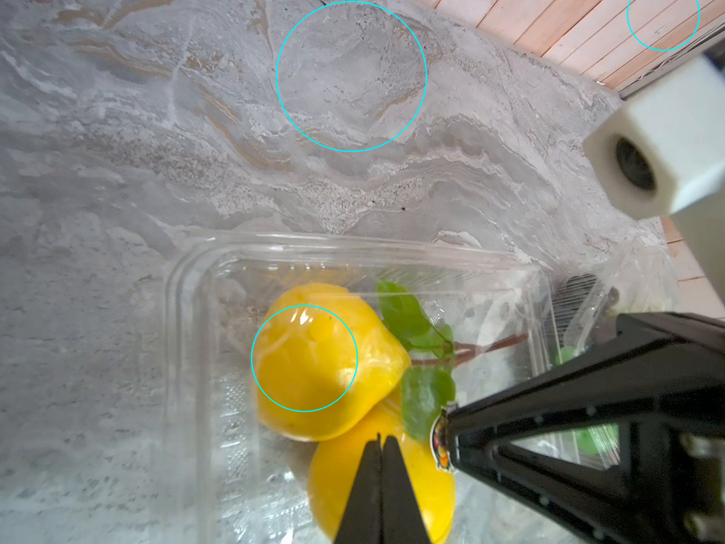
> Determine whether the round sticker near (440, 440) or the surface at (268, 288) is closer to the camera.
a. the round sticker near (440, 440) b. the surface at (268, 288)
a
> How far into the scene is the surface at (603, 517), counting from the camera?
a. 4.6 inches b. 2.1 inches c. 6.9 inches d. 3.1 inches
d
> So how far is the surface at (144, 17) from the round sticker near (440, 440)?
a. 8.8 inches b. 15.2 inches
a
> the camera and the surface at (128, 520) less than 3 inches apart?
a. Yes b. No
b
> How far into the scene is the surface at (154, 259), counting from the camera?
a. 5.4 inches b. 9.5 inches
a
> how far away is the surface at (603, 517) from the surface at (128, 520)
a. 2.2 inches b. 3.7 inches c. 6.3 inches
c
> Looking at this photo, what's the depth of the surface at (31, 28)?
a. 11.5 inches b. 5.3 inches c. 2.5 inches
b
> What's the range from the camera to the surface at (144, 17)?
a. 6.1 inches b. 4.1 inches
a
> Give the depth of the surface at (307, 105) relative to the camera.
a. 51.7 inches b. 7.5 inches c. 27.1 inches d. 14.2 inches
b
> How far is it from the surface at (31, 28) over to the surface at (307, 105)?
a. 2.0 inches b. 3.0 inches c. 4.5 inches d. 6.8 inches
c
